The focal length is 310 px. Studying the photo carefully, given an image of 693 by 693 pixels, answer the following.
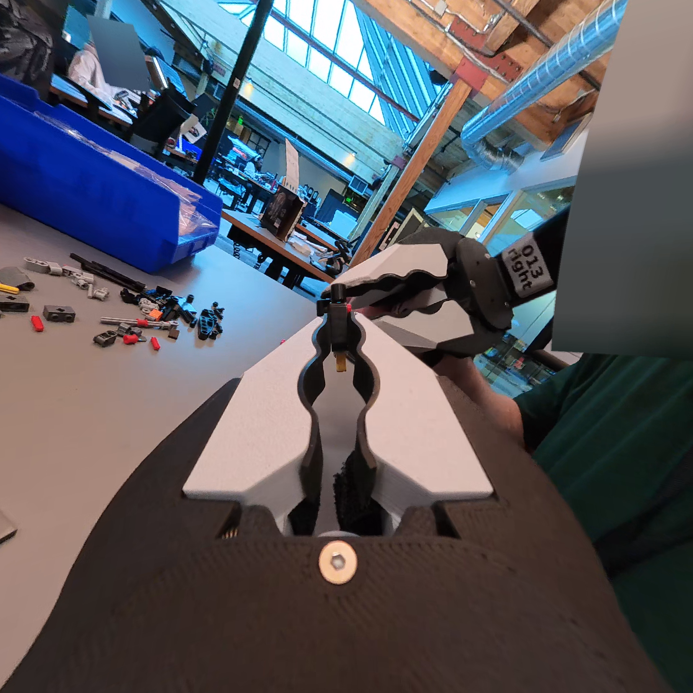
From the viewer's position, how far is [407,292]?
0.217m

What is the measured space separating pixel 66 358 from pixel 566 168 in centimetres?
428.9

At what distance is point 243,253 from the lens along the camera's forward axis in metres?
3.044

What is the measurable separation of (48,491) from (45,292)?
7.45 inches

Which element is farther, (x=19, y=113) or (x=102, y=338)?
(x=19, y=113)

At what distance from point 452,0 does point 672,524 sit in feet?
15.748

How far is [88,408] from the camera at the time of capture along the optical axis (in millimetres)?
183

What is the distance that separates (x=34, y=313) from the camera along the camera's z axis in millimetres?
222

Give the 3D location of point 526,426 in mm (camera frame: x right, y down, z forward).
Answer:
(228, 102, 394)

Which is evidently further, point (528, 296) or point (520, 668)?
point (528, 296)

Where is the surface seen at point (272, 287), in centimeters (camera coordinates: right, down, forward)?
(-15.0, -11.7, 61.9)

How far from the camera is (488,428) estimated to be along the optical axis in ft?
0.256

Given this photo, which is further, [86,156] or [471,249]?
[86,156]

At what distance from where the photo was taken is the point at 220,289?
18.13 inches

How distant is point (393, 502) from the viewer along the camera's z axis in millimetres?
69

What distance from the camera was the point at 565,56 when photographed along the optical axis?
2182mm

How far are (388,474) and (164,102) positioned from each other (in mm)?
2498

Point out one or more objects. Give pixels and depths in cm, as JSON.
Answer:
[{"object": "grey table", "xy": [72, 398], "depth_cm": 18.2}]
